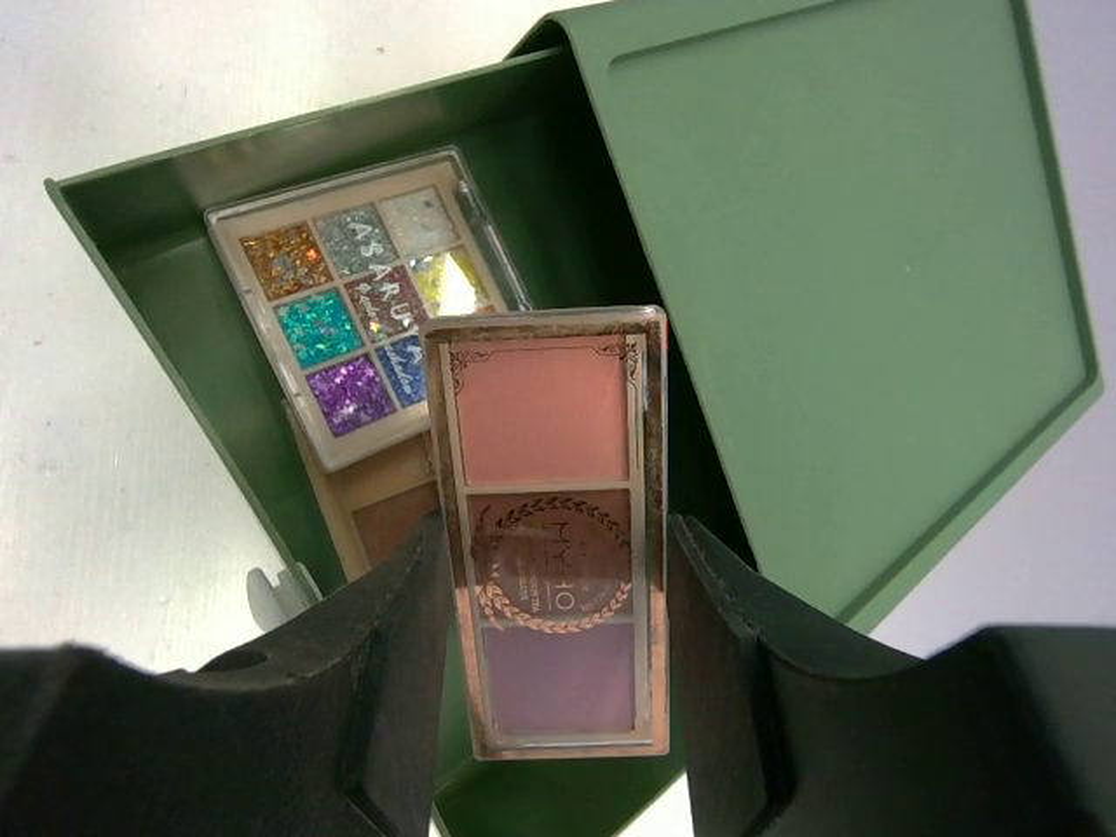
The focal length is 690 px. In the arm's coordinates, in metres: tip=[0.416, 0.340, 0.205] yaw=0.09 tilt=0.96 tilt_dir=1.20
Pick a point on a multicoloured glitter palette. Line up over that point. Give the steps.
Multicoloured glitter palette: pixel (342, 262)
Spot straight below the gripper: (557, 530)
Error right in the image ~ -0.030 m
Error up in the image ~ 0.065 m
Image right, in the arm's axes = (cos(yaw), sin(yaw)) = (cos(0.09), sin(0.09)) = (0.996, 0.090)
Image up, in the arm's axes = (-sin(yaw), cos(yaw)) = (-0.090, 0.996)
Move = error right * image right + error up * image up = -0.030 * (0.996, 0.090) + 0.065 * (-0.090, 0.996) = (-0.036, 0.062) m
Target = tip + move = (0.416, 0.340) + (-0.036, 0.062) = (0.380, 0.402) m
Length of the move = sqrt((-0.036)**2 + 0.062**2) = 0.072 m
Lined up already (within 0.02 m)? 0.072 >= 0.02, so no
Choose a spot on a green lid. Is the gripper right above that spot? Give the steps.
Green lid: pixel (839, 166)
Spot straight below the gripper: (557, 530)
Error right in the image ~ 0.095 m
Error up in the image ~ 0.095 m
Image right, in the arm's axes = (cos(yaw), sin(yaw)) = (cos(0.09), sin(0.09)) = (0.996, 0.090)
Image up, in the arm's axes = (-sin(yaw), cos(yaw)) = (-0.090, 0.996)
Move = error right * image right + error up * image up = 0.095 * (0.996, 0.090) + 0.095 * (-0.090, 0.996) = (0.086, 0.103) m
Target = tip + move = (0.416, 0.340) + (0.086, 0.103) = (0.502, 0.443) m
Length of the move = sqrt(0.086**2 + 0.103**2) = 0.134 m
Lined up (within 0.02 m)? 0.134 >= 0.02, so no
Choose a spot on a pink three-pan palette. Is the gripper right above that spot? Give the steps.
Pink three-pan palette: pixel (548, 426)
Spot straight below the gripper: (557, 530)
Error right in the image ~ -0.010 m
Error up in the image ~ 0.023 m
Image right, in the arm's axes = (cos(yaw), sin(yaw)) = (cos(0.09), sin(0.09)) = (0.996, 0.090)
Image up, in the arm's axes = (-sin(yaw), cos(yaw)) = (-0.090, 0.996)
Move = error right * image right + error up * image up = -0.010 * (0.996, 0.090) + 0.023 * (-0.090, 0.996) = (-0.012, 0.022) m
Target = tip + move = (0.416, 0.340) + (-0.012, 0.022) = (0.404, 0.362) m
Length of the move = sqrt((-0.012)**2 + 0.022**2) = 0.025 m
Lined up (within 0.02 m)? 0.025 >= 0.02, so no
